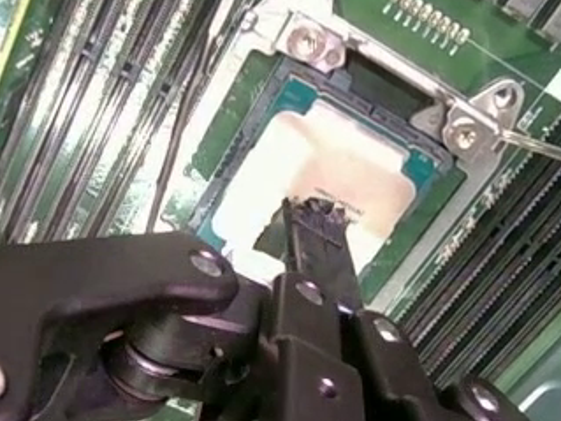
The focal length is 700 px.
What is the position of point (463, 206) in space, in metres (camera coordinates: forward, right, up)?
(0.191, 0.049, 0.001)

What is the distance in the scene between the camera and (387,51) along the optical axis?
17.3 cm

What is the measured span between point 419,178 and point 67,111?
0.09 metres

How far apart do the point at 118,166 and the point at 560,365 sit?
142 mm

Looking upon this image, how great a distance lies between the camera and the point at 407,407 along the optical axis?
10.0 centimetres

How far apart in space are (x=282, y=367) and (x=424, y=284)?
116 millimetres

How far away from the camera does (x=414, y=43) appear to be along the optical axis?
0.572 feet

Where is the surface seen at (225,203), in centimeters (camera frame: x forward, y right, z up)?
(18.1, -1.4, 0.2)

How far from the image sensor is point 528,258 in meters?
0.20

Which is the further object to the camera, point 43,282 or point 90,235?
point 90,235

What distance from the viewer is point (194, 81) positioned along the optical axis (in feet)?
0.57

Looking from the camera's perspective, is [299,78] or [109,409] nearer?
[109,409]

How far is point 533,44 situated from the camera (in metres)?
0.17

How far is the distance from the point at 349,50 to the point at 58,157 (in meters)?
0.08

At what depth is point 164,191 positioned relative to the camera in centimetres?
18.6

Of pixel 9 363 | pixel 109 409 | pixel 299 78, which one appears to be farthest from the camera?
pixel 299 78

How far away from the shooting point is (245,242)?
0.609 ft

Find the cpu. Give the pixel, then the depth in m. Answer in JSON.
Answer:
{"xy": [340, 162], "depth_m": 0.178}
